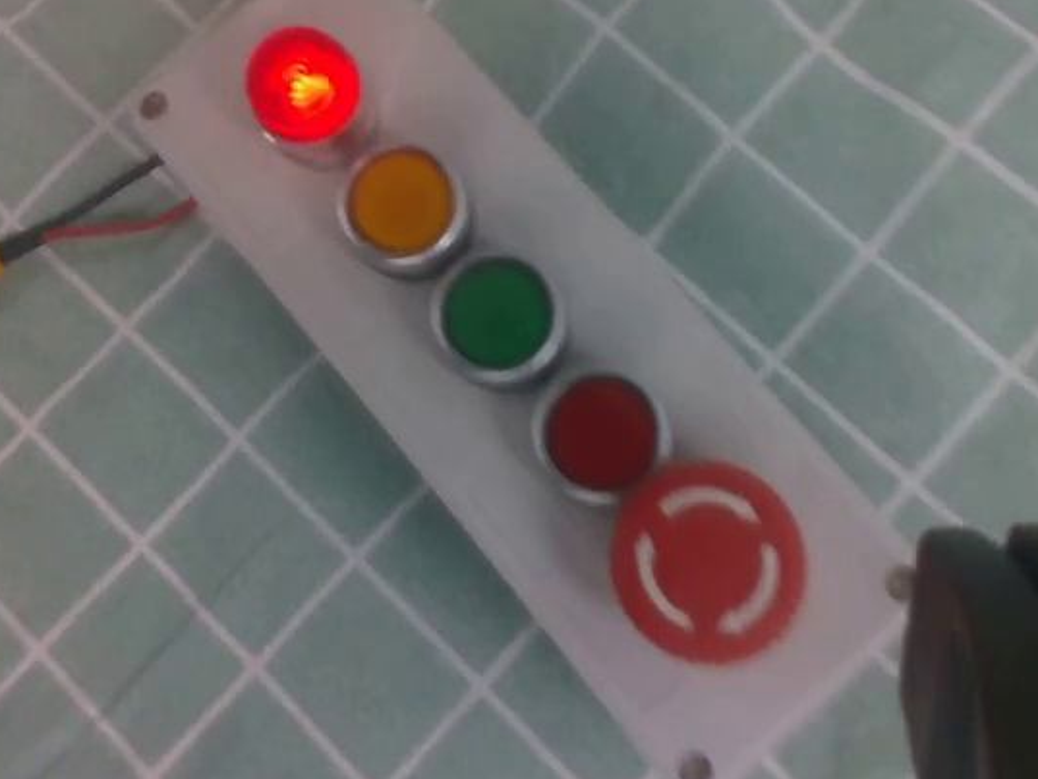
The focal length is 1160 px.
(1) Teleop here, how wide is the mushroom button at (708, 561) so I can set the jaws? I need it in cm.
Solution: My estimate is 3.9cm.
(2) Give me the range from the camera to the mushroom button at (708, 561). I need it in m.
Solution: The depth is 0.235m.
